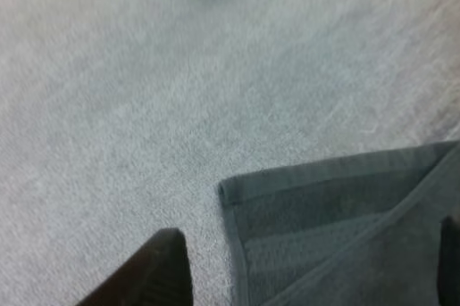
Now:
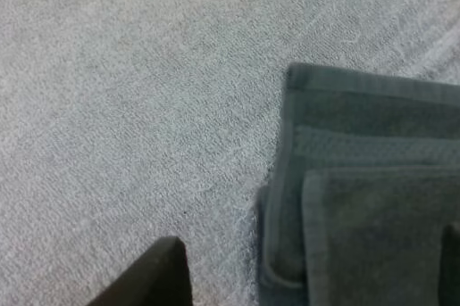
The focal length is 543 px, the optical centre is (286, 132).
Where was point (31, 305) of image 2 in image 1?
out of view
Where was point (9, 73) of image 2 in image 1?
[43, 175]
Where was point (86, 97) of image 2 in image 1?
[116, 196]
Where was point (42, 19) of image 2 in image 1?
[76, 122]
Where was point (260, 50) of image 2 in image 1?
[281, 143]
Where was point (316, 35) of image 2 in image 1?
[335, 127]
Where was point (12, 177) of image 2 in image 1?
[45, 278]
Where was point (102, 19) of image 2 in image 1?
[132, 120]
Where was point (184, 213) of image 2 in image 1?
out of view
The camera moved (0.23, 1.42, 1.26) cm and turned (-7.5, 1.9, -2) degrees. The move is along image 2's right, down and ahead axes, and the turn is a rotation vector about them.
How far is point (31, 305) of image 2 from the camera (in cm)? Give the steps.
In image 1: out of view, so can't triangulate
Depth by eye ≈ 33.1 cm
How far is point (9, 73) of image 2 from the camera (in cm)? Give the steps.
In image 1: (43, 175)
Lens distortion: small
Without the rotation = (43, 175) rotated by (7.5, -1.9, 2) degrees = (21, 95)
Parallax in y = 95 − 73 = 22 px
Pixels from centre = 95 − 132 = -37 px
Depth = (focal length × move down − pixels from centre × move ahead) / parallax = (543 × 1.42 − (-37) × 1.26) / 22 = (771.06 − (-46.62)) / 22 = 817.68 / 22 = 37.2 cm
